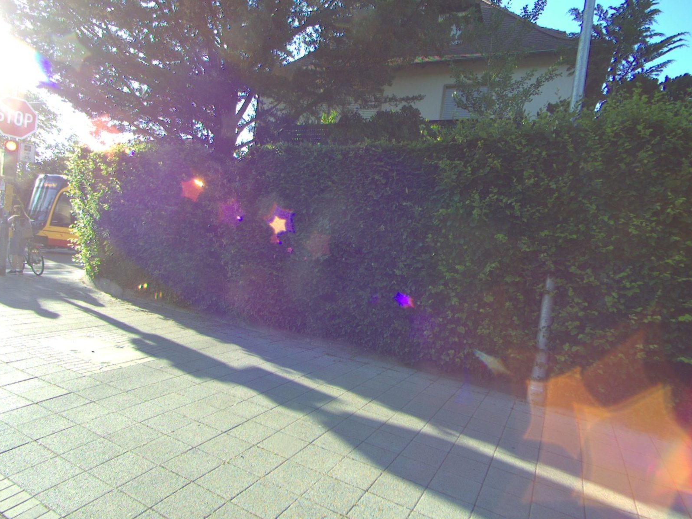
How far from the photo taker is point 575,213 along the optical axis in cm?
478

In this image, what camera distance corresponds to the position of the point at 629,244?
14.8 feet

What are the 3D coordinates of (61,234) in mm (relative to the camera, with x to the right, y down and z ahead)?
(-12567, -1060, 18158)

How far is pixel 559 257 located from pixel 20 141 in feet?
37.5

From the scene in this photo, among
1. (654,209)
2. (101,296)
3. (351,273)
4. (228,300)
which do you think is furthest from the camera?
(101,296)

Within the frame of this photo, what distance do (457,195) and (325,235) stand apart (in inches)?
75.2

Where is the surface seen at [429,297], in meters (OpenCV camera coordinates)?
(1.04, 0.46, 5.42)

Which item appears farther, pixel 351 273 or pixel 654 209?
pixel 351 273

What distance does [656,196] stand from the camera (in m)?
4.38

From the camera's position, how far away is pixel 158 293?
780 centimetres

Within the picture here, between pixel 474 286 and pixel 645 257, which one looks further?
pixel 474 286

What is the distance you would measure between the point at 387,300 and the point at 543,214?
210 cm

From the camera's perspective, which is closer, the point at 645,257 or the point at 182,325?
the point at 645,257

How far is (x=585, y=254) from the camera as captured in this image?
15.5 ft

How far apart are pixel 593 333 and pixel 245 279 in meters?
4.71

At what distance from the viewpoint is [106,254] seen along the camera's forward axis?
27.9 ft

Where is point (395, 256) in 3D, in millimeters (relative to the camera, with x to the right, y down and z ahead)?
(636, -33, 5627)

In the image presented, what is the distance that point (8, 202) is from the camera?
48.4 metres

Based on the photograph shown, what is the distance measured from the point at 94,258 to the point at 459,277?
8.02 meters

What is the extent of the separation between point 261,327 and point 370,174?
9.60 feet

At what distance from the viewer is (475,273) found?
5196 millimetres

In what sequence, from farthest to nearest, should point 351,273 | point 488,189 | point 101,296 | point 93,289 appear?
point 93,289 → point 101,296 → point 351,273 → point 488,189

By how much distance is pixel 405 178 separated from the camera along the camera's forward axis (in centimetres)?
560
